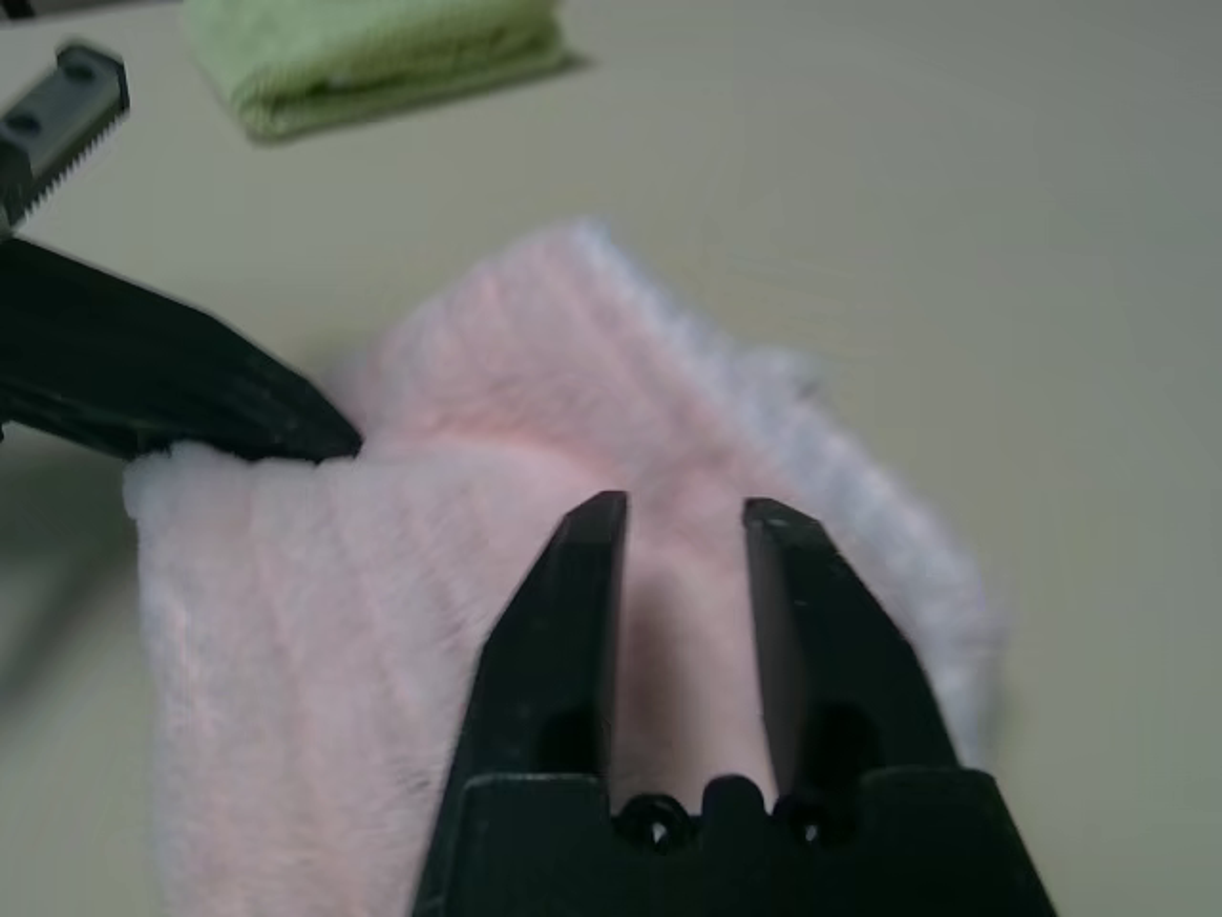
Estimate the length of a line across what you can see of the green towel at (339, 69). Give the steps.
True size ≈ 16.7 cm
Endpoints: (205, 69), (545, 69)
Size in the image = 545 − 205 = 340 px
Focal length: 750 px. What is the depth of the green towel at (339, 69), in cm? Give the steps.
Depth = focal length × true size ÷ size in the image = 750 × 16.7 ÷ 340 = 36.8 cm
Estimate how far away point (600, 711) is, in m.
0.081
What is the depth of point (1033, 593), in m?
0.169
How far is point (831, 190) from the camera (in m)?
0.303
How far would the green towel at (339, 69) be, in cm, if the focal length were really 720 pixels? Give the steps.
Depth = focal length × true size ÷ size in the image = 720 × 16.7 ÷ 340 = 35.4 cm
